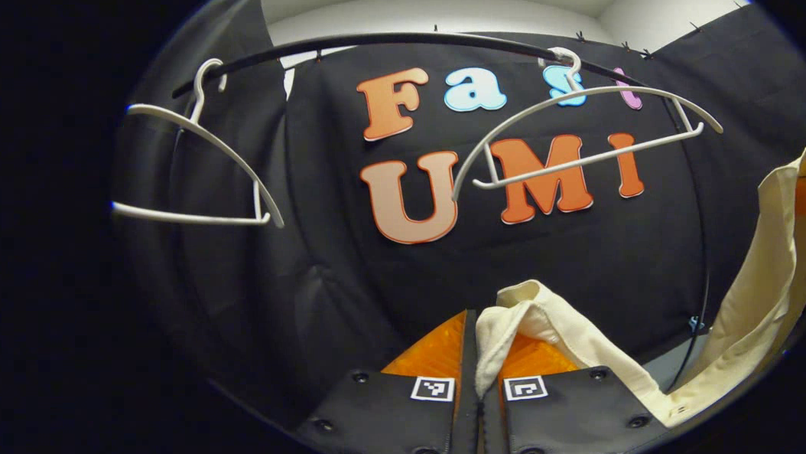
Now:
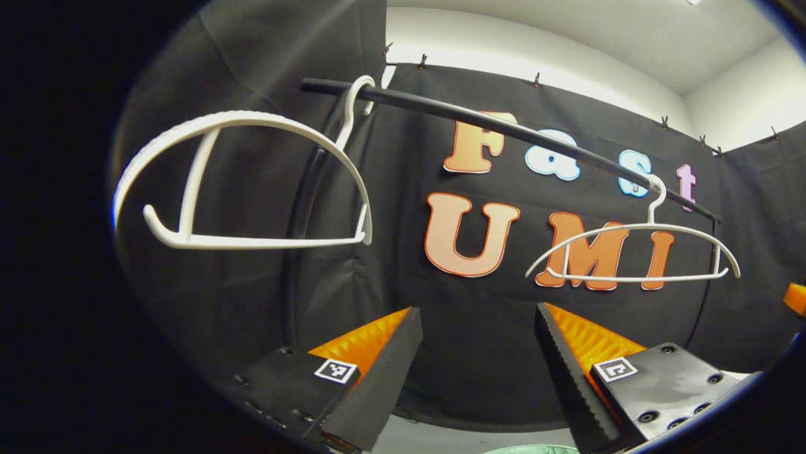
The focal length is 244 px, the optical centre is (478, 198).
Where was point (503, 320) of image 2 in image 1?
[492, 274]
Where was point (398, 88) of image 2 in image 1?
[302, 86]
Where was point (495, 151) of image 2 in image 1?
[412, 106]
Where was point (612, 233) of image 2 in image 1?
[564, 146]
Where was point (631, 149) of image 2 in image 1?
[552, 65]
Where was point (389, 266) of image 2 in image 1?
[358, 262]
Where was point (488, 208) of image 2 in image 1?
[422, 162]
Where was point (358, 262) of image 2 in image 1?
[323, 267]
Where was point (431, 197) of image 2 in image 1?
[364, 173]
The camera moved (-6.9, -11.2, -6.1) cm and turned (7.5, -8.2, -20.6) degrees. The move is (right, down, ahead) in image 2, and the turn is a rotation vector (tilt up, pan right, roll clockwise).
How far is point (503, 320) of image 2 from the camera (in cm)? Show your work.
In image 1: (492, 274)
Lens distortion: too large to triangulate
Estimated depth ~ 89.2 cm
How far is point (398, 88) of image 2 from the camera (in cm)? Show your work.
In image 1: (302, 86)
Lens distortion: too large to triangulate
Estimated depth ~ 107.1 cm
